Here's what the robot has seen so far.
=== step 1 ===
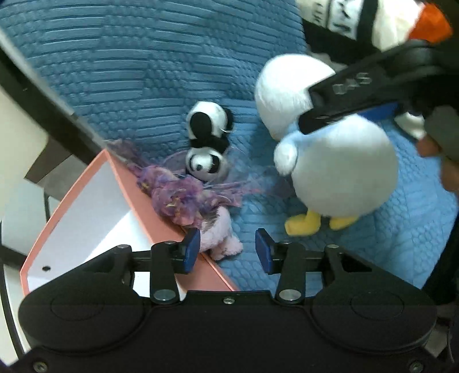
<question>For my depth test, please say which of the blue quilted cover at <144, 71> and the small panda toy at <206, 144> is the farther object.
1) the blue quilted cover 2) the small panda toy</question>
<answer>2</answer>
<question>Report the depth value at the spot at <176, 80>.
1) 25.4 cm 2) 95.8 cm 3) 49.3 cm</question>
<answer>1</answer>
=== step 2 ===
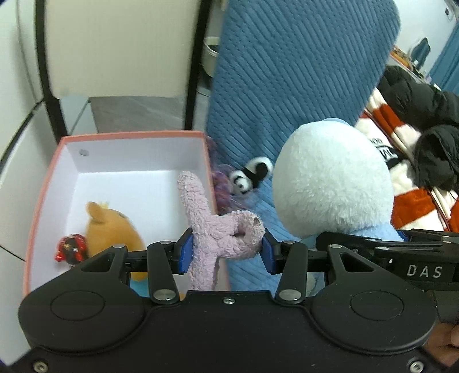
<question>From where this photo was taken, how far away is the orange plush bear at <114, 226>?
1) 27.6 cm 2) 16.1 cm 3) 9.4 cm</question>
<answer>1</answer>
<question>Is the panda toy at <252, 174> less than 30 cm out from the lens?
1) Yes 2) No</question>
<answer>2</answer>
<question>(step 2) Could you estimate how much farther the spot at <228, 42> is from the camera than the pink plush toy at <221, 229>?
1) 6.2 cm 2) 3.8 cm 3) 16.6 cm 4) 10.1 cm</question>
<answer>3</answer>
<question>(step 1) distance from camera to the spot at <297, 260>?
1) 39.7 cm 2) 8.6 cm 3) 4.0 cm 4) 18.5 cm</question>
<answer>2</answer>
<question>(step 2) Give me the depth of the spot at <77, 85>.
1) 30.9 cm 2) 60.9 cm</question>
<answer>1</answer>
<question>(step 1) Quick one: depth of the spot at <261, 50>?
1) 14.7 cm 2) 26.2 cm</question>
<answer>2</answer>
